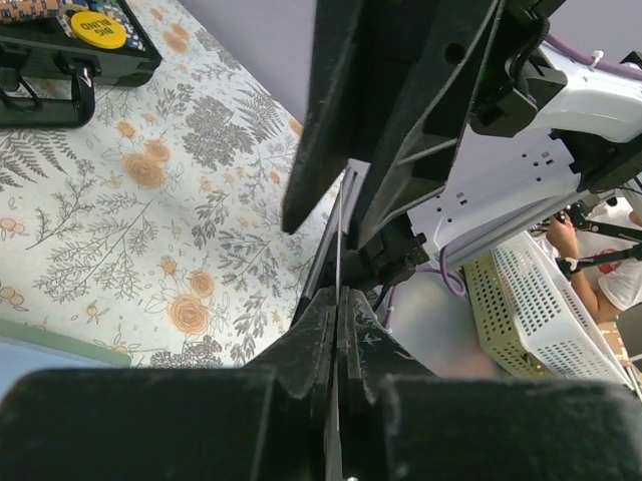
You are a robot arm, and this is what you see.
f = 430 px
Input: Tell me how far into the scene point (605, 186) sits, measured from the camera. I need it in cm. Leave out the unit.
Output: 45.9
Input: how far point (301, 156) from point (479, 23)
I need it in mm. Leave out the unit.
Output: 81
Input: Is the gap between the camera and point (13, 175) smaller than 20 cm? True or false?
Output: False.
